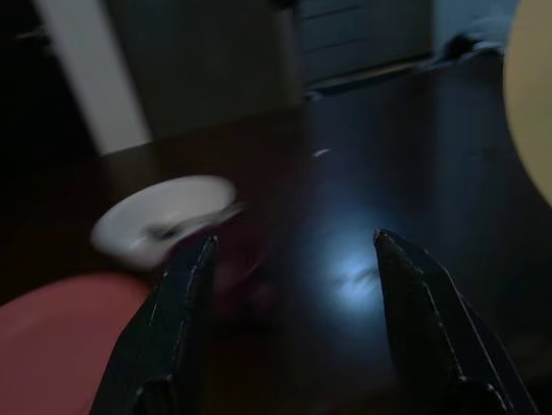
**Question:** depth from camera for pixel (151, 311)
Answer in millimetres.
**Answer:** 79 millimetres

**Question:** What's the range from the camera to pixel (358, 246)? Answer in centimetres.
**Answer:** 42.1 centimetres

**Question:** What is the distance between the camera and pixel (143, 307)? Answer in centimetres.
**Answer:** 8.0 centimetres

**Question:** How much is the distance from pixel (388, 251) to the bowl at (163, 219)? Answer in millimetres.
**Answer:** 448 millimetres

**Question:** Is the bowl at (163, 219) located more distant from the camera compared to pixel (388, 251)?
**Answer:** Yep

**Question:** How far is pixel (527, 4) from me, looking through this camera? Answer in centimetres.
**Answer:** 28.5 centimetres

